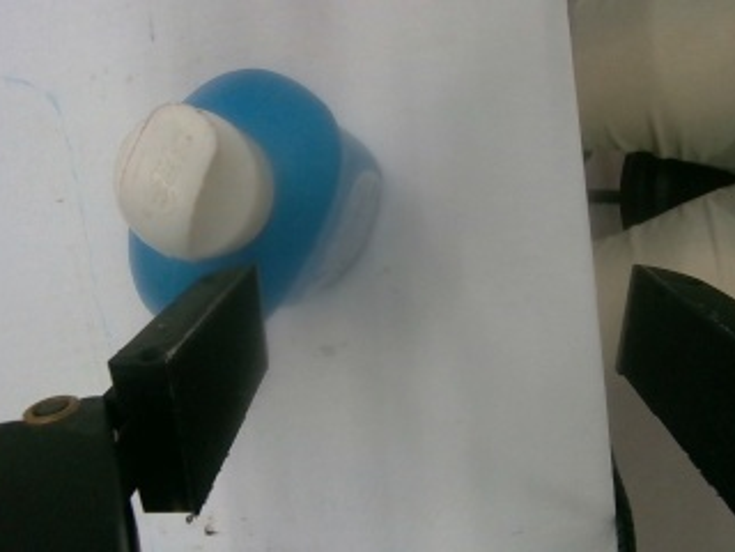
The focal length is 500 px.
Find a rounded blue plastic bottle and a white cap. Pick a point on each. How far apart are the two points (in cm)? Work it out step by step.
Rounded blue plastic bottle: pixel (302, 247), depth: about 13.6 cm
White cap: pixel (194, 189), depth: about 9.7 cm
Offset across the image: about 1.7 cm
Depth offset = 13.6 - 9.7 = 3.9 cm
Distance = sqrt(offset across the image^2 + depth offset^2) = sqrt(1.7^2 + 3.9^2) = 4.3 cm
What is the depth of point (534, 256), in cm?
29.2
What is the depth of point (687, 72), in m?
0.40
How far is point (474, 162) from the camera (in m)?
0.29
